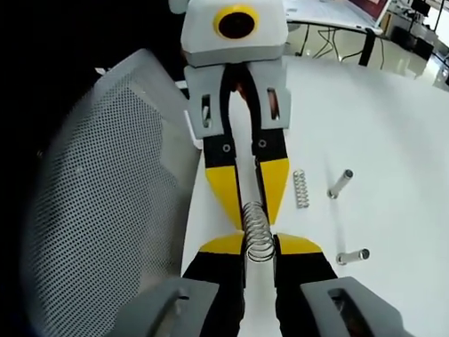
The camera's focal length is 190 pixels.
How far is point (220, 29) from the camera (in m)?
0.096
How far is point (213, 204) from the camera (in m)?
0.240
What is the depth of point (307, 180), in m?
0.258
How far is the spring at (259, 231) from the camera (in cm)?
12.7
